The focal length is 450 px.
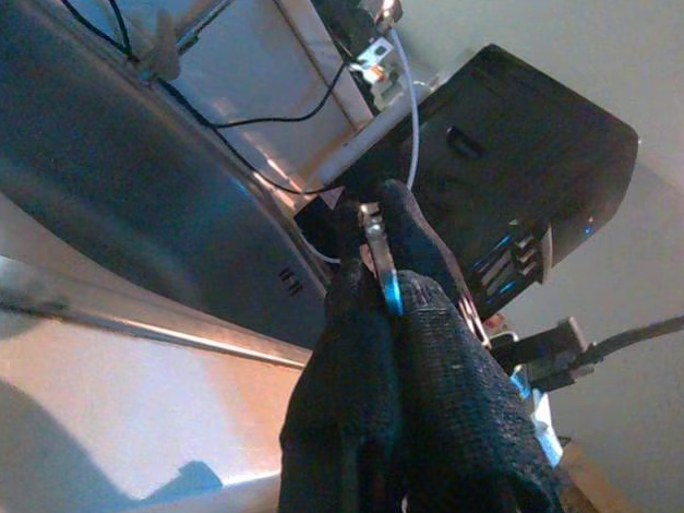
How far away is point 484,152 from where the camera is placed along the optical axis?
25.65 inches

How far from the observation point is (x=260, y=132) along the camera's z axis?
72.2cm

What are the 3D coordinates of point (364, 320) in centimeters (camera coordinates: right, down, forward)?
(0.4, 1.0, 7.2)

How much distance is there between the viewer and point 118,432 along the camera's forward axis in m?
0.144

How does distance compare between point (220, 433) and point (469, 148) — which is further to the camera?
point (469, 148)

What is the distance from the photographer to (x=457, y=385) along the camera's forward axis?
6.0 cm

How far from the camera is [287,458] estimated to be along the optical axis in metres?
0.061

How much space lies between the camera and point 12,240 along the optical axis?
6.25 inches

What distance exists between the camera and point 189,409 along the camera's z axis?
0.183m

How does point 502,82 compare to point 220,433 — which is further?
point 502,82

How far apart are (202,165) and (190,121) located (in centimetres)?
6.5

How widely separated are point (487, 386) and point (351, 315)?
0.93 inches

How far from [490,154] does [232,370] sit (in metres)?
0.542

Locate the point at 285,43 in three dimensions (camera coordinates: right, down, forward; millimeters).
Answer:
(-80, -302, 618)

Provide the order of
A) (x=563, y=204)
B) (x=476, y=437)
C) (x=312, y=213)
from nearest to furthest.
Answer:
(x=476, y=437)
(x=563, y=204)
(x=312, y=213)

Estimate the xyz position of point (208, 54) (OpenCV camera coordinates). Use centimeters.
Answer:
(-17.8, -27.0, 58.4)

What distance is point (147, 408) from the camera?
6.39 inches

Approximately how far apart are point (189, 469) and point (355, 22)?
0.696 m

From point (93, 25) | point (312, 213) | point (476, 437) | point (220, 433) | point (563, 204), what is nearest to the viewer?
point (476, 437)

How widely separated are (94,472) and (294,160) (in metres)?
0.720

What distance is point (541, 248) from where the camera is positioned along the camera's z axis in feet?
2.278

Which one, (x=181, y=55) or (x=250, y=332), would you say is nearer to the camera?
(x=250, y=332)

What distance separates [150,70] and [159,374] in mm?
452
